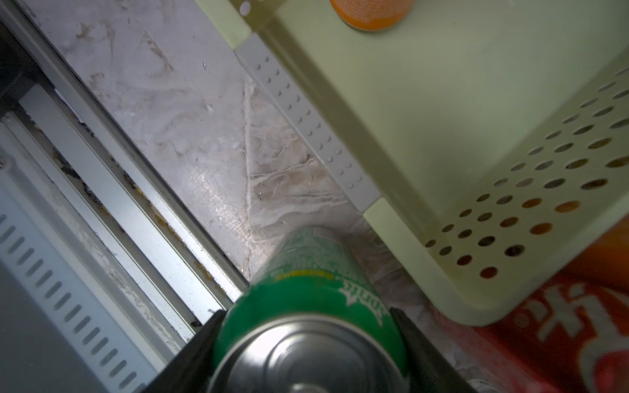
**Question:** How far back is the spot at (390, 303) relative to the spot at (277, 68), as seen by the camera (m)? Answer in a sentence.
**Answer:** Along the viewing axis, the spot at (390, 303) lies beyond the spot at (277, 68) by 0.085 meters.

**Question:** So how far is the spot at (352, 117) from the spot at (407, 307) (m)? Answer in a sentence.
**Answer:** In the real scene, the spot at (352, 117) and the spot at (407, 307) are separated by 0.143 meters, point to point.

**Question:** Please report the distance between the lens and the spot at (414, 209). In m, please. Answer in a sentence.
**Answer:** The camera is separated from the spot at (414, 209) by 0.167 meters.

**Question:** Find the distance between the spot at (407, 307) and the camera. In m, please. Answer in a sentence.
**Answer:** The distance between the camera and the spot at (407, 307) comes out to 0.171 meters.

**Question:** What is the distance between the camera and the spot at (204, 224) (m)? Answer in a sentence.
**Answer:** The z-distance from the camera to the spot at (204, 224) is 0.173 meters.

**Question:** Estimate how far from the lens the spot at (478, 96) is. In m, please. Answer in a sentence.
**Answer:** Looking through the camera, the spot at (478, 96) is about 0.166 meters away.

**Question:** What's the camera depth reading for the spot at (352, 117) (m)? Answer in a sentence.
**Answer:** The spot at (352, 117) has a depth from the camera of 0.168 meters.

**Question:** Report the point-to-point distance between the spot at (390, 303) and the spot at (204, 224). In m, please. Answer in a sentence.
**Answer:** The 3D distance between the spot at (390, 303) and the spot at (204, 224) comes to 0.156 meters.

